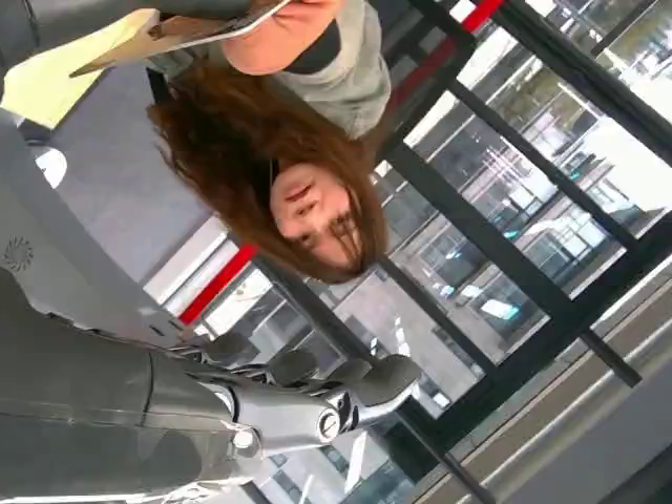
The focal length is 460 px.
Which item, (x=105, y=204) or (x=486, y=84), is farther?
(x=486, y=84)

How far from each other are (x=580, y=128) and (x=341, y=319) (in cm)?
232.2

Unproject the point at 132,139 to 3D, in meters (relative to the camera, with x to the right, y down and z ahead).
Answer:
(-0.939, -0.521, 2.017)

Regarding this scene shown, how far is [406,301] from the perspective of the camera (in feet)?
12.161

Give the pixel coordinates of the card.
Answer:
(196,29)

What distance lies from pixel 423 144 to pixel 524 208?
35.55 inches

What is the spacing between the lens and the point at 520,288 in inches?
138.48

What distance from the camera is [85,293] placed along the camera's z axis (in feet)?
3.763

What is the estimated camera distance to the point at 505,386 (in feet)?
11.338

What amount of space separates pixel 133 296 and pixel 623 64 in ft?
12.696

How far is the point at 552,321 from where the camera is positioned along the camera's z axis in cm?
344.4

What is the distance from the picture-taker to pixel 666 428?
3157mm

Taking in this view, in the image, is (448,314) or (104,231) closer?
(104,231)

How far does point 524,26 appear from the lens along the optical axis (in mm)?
3583

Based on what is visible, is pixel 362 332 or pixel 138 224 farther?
pixel 362 332

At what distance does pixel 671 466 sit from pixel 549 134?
2345mm

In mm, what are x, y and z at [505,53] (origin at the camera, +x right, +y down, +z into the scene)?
(1309, -1552, 3663)

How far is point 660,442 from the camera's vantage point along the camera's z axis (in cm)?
313.2
